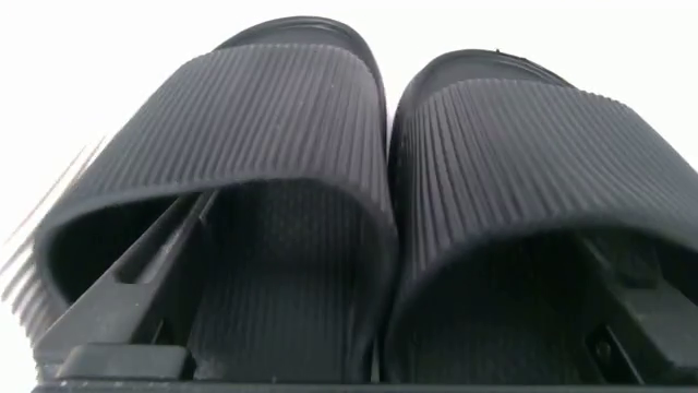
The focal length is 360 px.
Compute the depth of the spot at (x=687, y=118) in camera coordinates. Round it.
16 cm.

